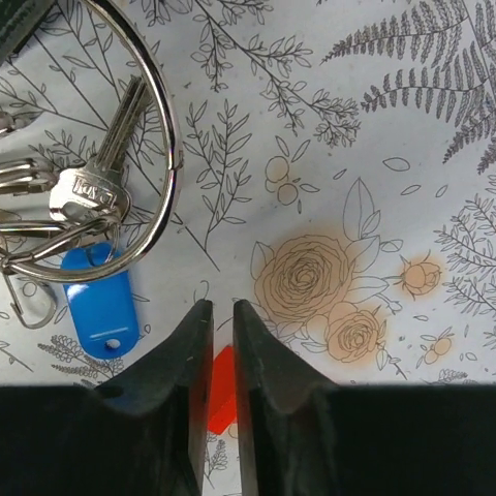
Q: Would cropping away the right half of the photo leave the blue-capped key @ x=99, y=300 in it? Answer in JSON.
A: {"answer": "yes"}
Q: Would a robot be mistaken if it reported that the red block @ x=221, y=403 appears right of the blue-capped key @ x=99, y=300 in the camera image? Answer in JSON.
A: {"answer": "no"}
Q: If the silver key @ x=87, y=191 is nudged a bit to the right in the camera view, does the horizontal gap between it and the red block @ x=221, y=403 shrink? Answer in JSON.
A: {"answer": "yes"}
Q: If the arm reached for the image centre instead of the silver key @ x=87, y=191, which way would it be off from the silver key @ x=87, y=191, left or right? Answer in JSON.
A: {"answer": "right"}
